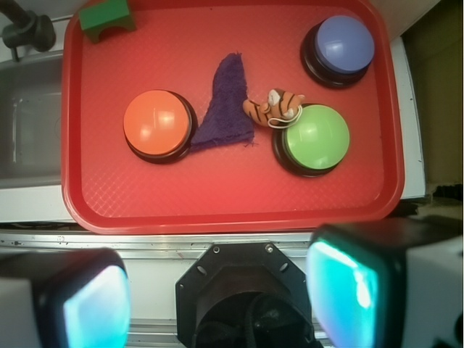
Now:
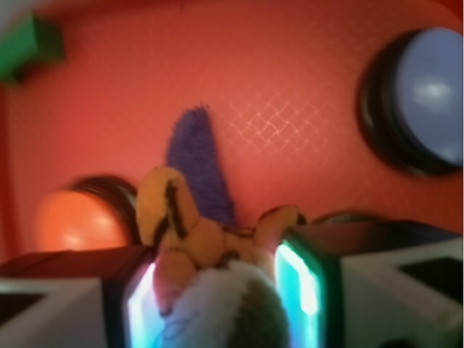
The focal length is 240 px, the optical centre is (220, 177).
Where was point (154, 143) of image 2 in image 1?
[197, 78]
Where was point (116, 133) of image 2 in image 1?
[172, 72]
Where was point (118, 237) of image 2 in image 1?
[188, 117]
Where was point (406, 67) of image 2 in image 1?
[322, 37]
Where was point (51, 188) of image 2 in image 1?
[119, 109]
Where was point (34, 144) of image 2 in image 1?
[106, 80]
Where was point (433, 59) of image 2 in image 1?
[334, 33]
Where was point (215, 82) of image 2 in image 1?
[232, 46]
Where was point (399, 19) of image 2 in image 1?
[319, 21]
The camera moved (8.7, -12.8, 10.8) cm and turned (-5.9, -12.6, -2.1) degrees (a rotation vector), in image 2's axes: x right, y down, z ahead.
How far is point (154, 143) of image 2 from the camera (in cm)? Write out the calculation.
Same point in image 1: (197, 78)
Lens distortion: small
With the camera's turn undone = (197, 78) rotated by (5.9, 12.6, 2.1) degrees = (255, 47)
Shift in x = 255 − 154 = 101 px
Pixels from centre = 255 − 220 = 35 px
Depth = (focal length × move right − pixels from centre × move ahead) ÷ shift = (240 × 8.7 − 35 × 10.8) ÷ 101 = (2088 − 378) ÷ 101 = 1710 ÷ 101 = 16.9 cm
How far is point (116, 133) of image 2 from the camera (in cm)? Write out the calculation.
Same point in image 1: (172, 72)
Lens distortion: small
With the camera's turn undone = (172, 72) rotated by (5.9, 12.6, 2.1) degrees = (229, 42)
Shift in x = 229 − 116 = 113 px
Pixels from centre = 229 − 220 = 9 px
Depth = (focal length × move right − pixels from centre × move ahead) ÷ shift = (240 × 8.7 − 9 × 10.8) ÷ 113 = (2088 − 97.2) ÷ 113 = 1990.8 ÷ 113 = 17.6 cm
